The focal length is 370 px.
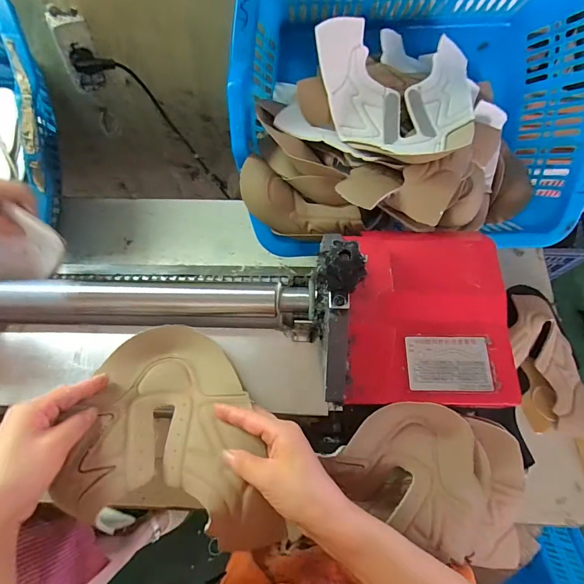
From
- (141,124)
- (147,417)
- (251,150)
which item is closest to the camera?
(147,417)

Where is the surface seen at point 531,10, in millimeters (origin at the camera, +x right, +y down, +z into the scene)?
(373, -438, 580)

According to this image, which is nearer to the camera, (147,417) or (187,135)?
(147,417)

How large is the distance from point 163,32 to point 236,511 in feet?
2.35

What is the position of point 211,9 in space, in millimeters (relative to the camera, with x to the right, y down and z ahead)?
(-135, -470, 621)

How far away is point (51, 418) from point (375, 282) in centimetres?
33.6

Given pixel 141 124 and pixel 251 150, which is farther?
pixel 141 124

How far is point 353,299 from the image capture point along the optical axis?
0.40 meters

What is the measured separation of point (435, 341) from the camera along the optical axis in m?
0.45

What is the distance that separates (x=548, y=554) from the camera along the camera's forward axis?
3.388 feet

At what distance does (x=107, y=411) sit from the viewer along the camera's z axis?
371 millimetres

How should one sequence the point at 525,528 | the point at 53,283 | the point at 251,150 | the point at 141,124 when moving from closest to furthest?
the point at 53,283
the point at 251,150
the point at 141,124
the point at 525,528

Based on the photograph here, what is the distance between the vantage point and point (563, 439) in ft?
1.89

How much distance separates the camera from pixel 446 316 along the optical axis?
1.492ft

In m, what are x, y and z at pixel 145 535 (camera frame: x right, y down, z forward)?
(-0.410, 0.682, 1.045)

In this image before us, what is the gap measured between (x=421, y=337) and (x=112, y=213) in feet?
1.96

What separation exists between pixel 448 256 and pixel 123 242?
22.72 inches

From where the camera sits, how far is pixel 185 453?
14.18 inches

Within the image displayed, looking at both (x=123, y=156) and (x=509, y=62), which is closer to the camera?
(x=509, y=62)

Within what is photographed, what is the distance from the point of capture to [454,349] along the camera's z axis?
0.45m

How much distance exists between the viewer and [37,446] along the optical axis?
29.4 centimetres

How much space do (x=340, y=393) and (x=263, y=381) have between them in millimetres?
117

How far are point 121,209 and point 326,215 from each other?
41.0 cm
